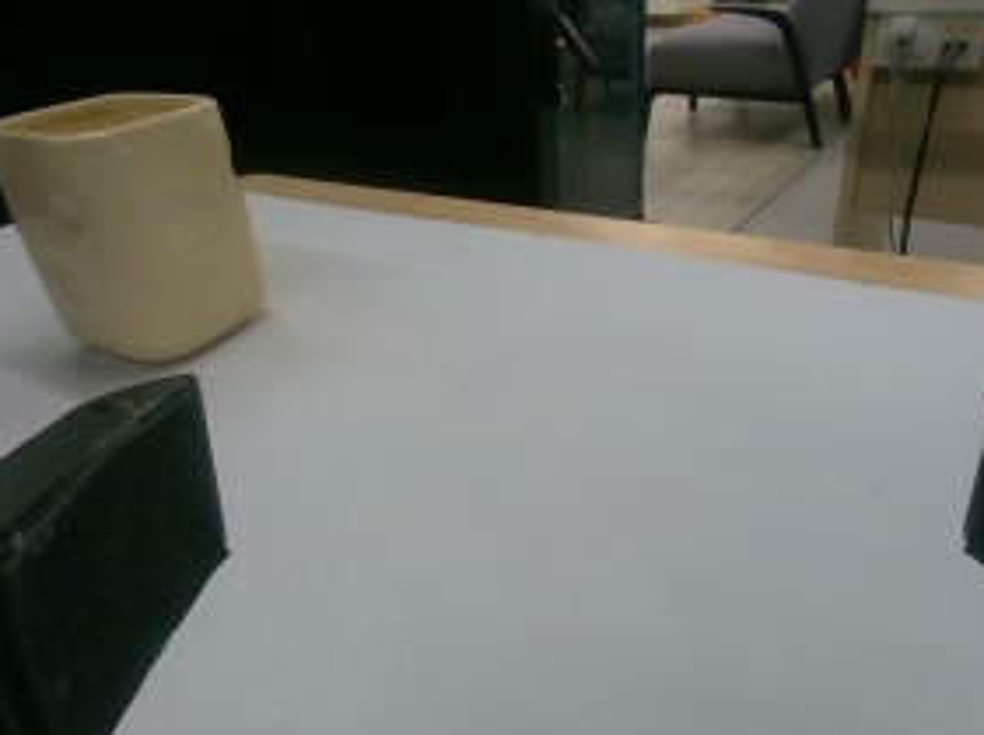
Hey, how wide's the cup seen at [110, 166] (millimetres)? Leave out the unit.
102

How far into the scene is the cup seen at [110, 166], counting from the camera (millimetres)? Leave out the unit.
318

